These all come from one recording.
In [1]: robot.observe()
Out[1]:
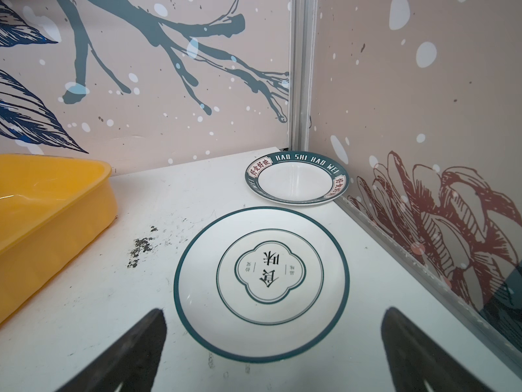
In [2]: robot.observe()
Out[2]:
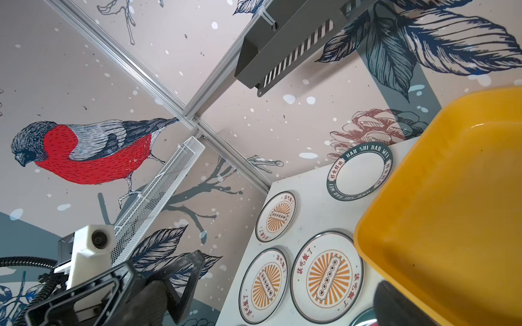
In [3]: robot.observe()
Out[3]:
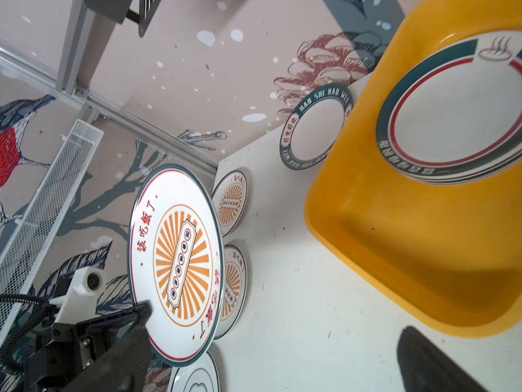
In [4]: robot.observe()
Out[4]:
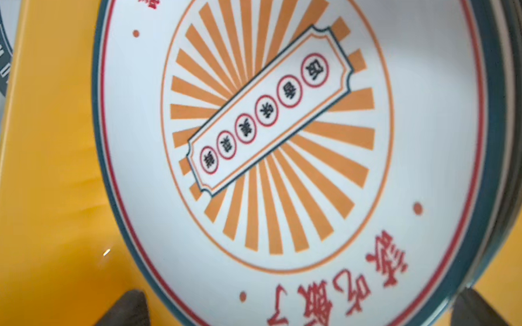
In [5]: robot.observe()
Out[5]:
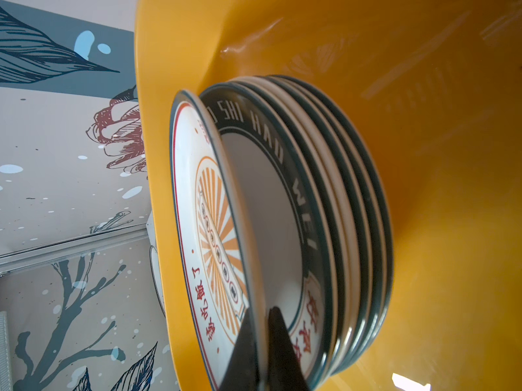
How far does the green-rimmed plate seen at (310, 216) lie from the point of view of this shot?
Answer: 8 centimeters
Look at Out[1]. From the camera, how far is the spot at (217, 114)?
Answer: 47 centimeters
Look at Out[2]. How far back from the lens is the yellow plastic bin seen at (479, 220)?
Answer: 30 centimeters
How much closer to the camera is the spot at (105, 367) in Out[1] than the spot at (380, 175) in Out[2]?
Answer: 43 centimeters
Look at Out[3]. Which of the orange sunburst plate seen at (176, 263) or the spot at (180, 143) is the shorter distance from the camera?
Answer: The orange sunburst plate seen at (176, 263)
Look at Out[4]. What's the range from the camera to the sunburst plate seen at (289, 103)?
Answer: 14 centimeters
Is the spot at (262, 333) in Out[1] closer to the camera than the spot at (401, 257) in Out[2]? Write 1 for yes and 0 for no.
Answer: 1
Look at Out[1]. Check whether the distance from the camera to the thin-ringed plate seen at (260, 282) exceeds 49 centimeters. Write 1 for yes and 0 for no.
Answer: 0
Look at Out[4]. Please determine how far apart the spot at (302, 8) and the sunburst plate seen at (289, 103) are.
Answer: 3 centimeters
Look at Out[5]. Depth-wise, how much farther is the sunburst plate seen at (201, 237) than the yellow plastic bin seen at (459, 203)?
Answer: 10 centimeters
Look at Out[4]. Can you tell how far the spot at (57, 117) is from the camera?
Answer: 21 centimeters
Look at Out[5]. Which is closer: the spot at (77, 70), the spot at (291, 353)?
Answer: The spot at (291, 353)
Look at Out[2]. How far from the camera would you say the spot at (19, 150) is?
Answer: 53 centimeters
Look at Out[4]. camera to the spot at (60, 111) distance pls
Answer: 21 centimeters
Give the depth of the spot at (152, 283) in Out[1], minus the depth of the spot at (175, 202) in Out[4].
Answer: 6 centimeters
